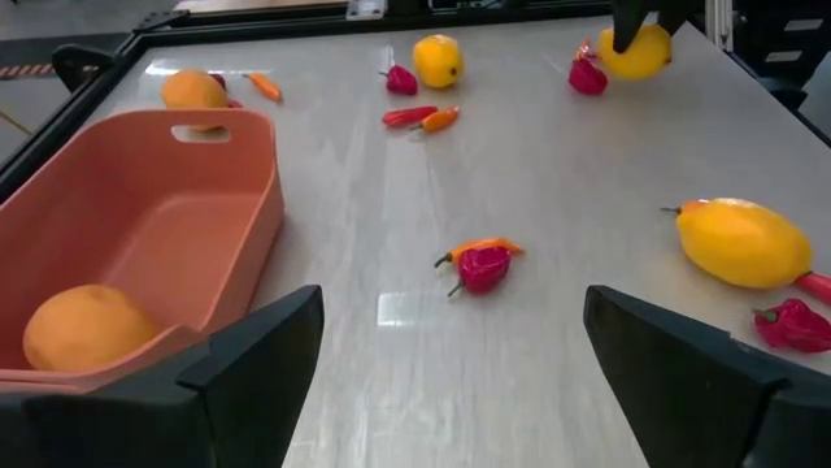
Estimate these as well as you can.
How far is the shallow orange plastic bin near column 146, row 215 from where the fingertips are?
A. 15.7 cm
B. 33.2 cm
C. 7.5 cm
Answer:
B
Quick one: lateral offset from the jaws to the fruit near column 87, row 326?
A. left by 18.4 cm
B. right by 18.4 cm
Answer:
A
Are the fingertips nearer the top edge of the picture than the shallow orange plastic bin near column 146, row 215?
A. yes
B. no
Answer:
B
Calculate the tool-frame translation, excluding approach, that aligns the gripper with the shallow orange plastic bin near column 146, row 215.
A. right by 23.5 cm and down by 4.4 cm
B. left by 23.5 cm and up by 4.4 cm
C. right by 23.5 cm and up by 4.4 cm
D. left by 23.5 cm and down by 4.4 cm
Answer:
D
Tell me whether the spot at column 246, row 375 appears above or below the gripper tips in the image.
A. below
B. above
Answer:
A
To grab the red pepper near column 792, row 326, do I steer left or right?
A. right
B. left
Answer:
A
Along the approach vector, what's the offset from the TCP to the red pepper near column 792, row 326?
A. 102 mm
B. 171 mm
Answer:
A
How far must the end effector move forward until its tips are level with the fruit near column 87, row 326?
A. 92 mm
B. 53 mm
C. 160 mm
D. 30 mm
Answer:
A
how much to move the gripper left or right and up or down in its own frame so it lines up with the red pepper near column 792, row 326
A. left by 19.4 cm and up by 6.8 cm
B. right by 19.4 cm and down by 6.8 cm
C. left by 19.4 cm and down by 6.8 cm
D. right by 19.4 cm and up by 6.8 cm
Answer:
B
